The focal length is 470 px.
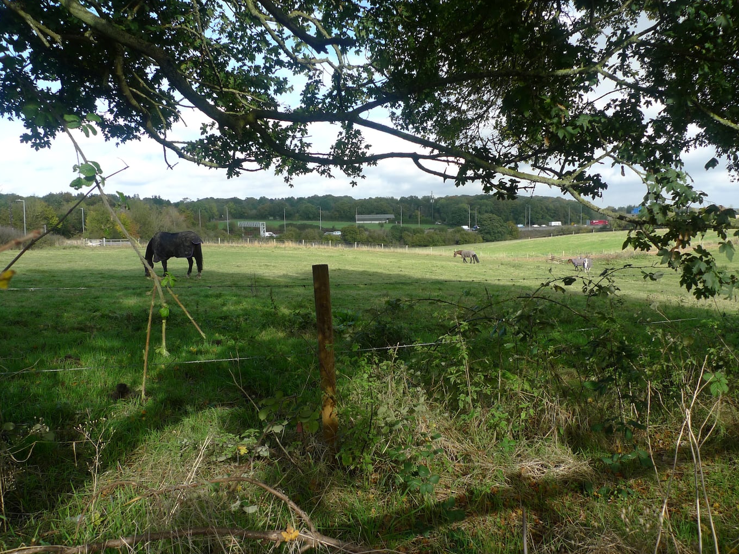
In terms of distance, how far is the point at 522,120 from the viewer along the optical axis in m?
5.66

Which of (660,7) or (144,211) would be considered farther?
(144,211)

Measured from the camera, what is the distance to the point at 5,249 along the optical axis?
103cm

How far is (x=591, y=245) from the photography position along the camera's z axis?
3309cm

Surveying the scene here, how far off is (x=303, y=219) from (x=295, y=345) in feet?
64.1

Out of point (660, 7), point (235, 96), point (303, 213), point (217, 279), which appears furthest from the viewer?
point (303, 213)

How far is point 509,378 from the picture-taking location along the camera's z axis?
13.9 ft

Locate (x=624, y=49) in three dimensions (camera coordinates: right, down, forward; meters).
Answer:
(3.15, -2.81, 5.80)

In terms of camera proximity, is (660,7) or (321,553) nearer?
(321,553)

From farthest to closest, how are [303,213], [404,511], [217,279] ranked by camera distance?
[303,213]
[217,279]
[404,511]

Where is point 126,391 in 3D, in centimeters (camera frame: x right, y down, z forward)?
(-253, 120, 501)

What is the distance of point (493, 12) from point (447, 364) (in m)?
3.22

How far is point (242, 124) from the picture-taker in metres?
5.86

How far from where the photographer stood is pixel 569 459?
3957 mm

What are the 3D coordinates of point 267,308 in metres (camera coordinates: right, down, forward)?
(-2.05, 0.63, 9.62)

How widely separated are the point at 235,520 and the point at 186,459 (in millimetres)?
871

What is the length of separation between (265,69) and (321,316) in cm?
627

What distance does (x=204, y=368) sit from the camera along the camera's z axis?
5.85m

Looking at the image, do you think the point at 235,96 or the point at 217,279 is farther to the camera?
the point at 217,279

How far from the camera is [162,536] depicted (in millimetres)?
2812

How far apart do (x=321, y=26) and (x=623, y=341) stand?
20.8 ft

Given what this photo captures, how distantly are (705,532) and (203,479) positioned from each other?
3.49m

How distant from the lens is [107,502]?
3.31 metres
